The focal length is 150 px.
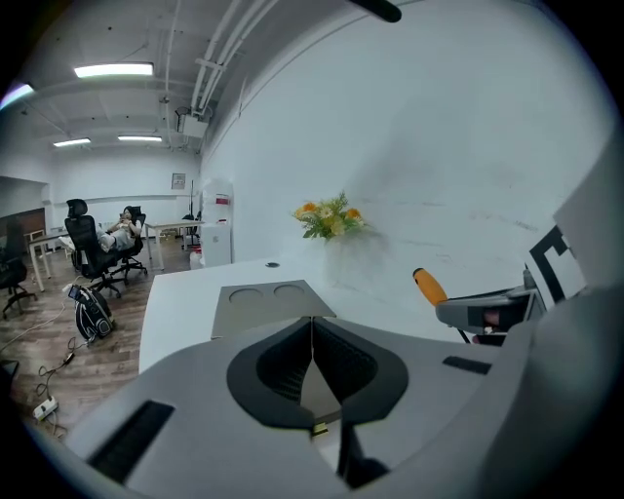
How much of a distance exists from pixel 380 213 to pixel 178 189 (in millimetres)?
5692

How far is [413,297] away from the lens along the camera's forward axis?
0.367 m

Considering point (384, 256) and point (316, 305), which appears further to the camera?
point (384, 256)

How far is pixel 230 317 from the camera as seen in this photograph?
0.246 meters

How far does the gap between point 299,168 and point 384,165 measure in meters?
0.396

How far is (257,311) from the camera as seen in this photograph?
27.8 cm

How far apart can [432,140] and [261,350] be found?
53.3 centimetres

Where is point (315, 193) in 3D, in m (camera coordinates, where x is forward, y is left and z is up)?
(0.594, -0.017, 0.222)

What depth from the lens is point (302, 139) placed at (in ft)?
2.008

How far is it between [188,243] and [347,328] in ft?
14.573

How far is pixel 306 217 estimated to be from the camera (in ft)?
1.364

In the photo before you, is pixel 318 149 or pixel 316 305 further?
pixel 318 149

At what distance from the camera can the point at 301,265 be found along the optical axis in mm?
692

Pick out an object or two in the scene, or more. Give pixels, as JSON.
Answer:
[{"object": "seated person", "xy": [119, 229]}]

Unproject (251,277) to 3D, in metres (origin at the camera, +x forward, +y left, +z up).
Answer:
(0.527, 0.227, -0.117)

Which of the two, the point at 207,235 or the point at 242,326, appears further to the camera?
the point at 207,235

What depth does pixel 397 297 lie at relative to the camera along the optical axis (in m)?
0.402

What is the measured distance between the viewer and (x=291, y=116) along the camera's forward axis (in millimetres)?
656
